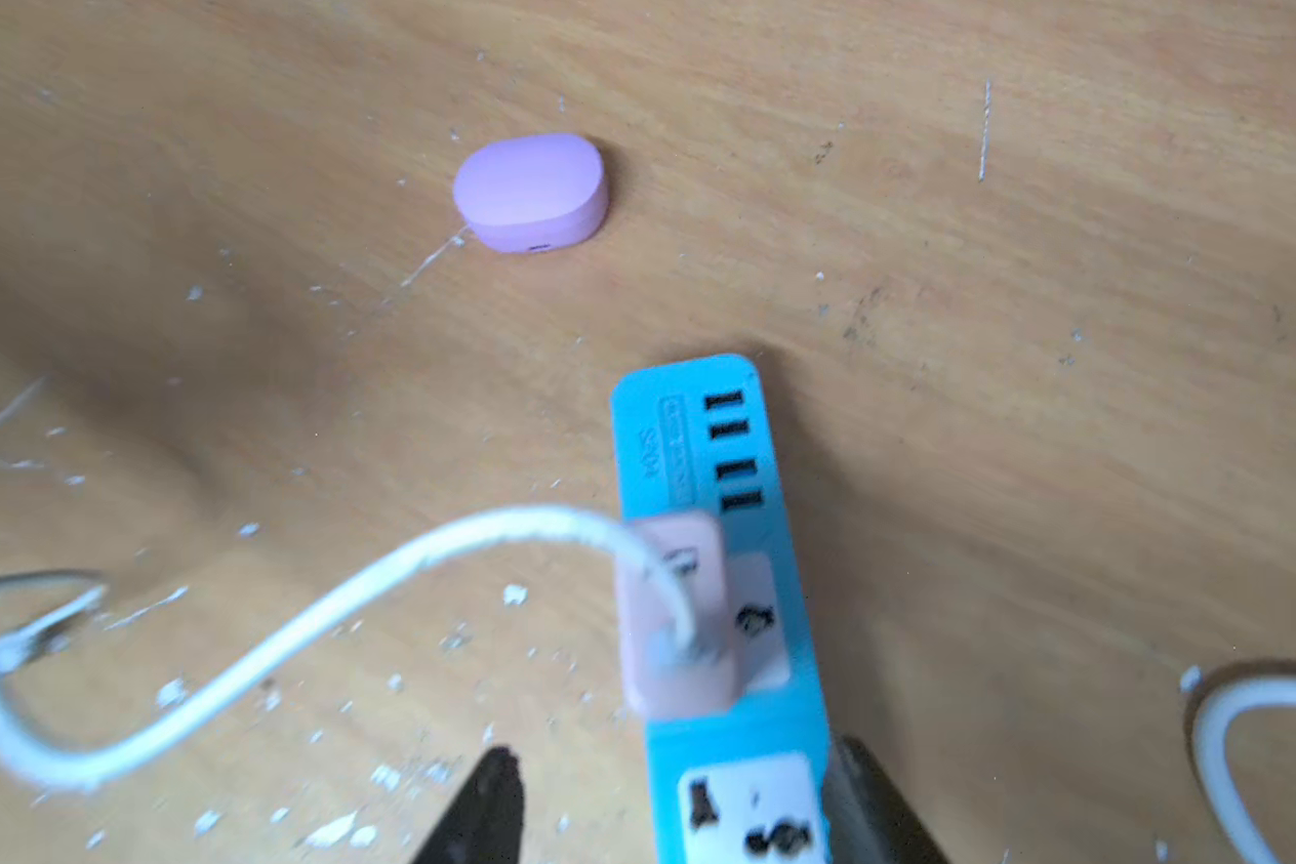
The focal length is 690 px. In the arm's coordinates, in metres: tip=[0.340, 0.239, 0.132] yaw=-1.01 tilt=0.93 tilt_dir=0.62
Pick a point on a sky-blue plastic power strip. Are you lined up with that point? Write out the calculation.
Sky-blue plastic power strip: at (681, 441)
Spot straight below the gripper: (688, 769)
Gap right in the image ≈ -0.001 m
Gap up in the image ≈ 0.083 m
Image right, in the arm's axes = (cos(yaw), sin(yaw)) = (cos(-1.01), sin(-1.01)) = (0.532, -0.847)
Image up, in the arm's axes = (-sin(yaw), cos(yaw)) = (0.847, 0.532)
Move = gap right * image right + gap up * image up = -0.001 * (0.532, -0.847) + 0.083 * (0.847, 0.532) = (0.070, 0.045) m
Goal = tip + move = (0.340, 0.239) + (0.070, 0.045) = (0.410, 0.284) m
Distance to move = sqrt(0.070^2 + 0.045^2) = 0.083 m
Lined up (within 0.02 m)? 0.083 >= 0.02, so no
